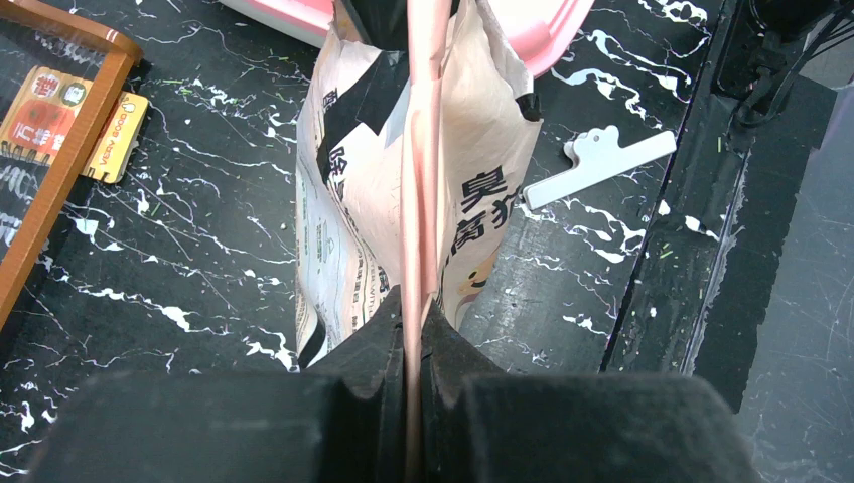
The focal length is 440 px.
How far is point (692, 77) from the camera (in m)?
0.41
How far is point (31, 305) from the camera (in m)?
0.35
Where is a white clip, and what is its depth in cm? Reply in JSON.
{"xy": [603, 160], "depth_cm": 38.2}
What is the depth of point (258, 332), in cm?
35.9
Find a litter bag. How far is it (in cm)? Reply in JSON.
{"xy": [353, 120], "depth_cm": 18.4}
